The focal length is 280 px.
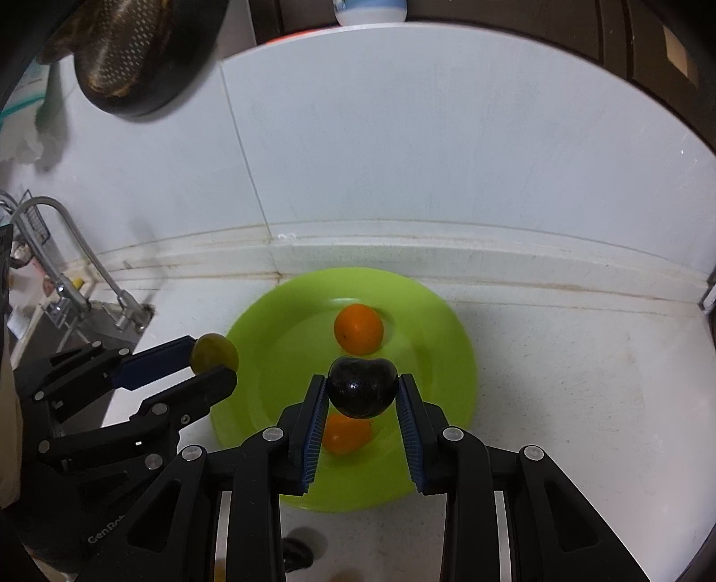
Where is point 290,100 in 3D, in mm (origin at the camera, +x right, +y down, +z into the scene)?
(-57, -167, 171)

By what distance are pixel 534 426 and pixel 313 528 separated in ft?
0.592

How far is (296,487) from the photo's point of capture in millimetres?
64

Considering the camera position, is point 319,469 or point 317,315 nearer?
point 319,469

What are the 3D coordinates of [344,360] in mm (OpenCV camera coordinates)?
(-8, 23, 118)

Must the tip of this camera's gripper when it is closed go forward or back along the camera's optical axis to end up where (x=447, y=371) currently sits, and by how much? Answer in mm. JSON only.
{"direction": "forward", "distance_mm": 68}

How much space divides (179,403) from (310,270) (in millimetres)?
220

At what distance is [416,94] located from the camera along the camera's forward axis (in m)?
0.158

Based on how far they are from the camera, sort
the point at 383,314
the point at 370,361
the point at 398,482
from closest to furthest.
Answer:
the point at 370,361
the point at 398,482
the point at 383,314

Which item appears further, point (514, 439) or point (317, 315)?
point (317, 315)

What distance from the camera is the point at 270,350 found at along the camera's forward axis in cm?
23.7

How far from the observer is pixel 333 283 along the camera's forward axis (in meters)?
0.267

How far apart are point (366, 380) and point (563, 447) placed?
183 mm

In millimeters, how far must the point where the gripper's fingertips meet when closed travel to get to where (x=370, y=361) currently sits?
20

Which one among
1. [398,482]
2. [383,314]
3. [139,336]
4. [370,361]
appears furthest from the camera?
[139,336]

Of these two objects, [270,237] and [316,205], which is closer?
[316,205]

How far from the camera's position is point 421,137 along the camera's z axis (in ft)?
0.610

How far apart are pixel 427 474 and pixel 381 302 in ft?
0.637

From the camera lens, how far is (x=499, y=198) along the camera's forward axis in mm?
213

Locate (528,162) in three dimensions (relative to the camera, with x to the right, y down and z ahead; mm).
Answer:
(142, -124, 179)

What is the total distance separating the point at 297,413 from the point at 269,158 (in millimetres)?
222

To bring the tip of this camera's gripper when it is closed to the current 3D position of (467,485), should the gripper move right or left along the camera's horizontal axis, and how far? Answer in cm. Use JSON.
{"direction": "right", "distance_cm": 2.5}

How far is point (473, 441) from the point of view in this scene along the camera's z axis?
0.237 ft

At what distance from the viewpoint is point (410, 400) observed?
0.097 metres

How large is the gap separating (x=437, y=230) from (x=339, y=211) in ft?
0.317

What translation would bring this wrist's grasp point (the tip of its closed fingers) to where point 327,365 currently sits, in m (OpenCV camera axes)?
(-0.029, 0.011, 0.095)

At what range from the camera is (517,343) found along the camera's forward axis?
0.221 metres
